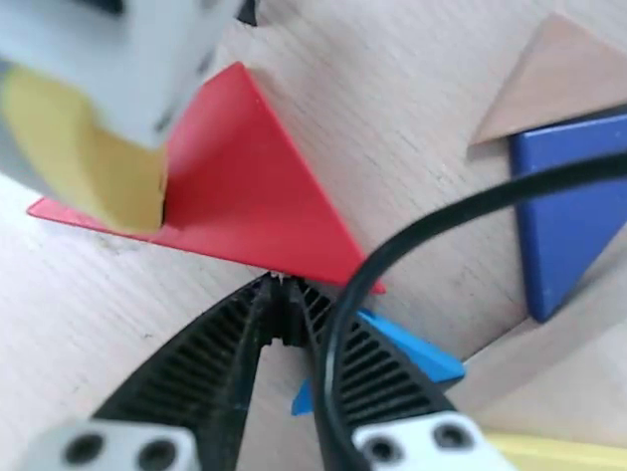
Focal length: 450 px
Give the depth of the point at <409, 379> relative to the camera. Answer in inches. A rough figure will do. 4in
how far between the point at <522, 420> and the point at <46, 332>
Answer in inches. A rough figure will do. 5in
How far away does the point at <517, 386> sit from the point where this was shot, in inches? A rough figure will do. 5in
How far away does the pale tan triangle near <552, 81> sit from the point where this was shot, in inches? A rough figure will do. 4in
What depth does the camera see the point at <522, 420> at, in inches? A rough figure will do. 5in
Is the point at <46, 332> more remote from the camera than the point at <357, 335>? yes
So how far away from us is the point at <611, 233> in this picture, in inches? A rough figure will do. 5in
